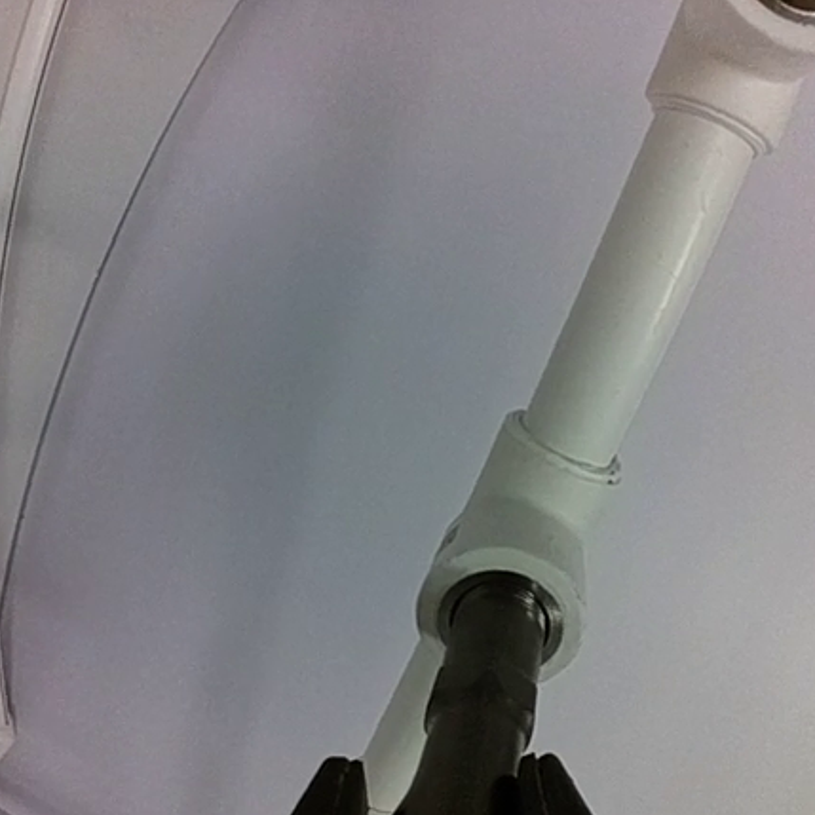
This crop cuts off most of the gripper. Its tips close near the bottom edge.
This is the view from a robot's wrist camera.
Operator here: in the gripper camera, should I jog up or down to aim at the round socket fitting at <521, 534>?
=> Up.
Quick check: fingertips to the round socket fitting at <521, 534>, along the approach axis, how far?
=> 5.6 cm.
The gripper must shift which way to line up with the round socket fitting at <521, 534>, left or right?
=> Right.
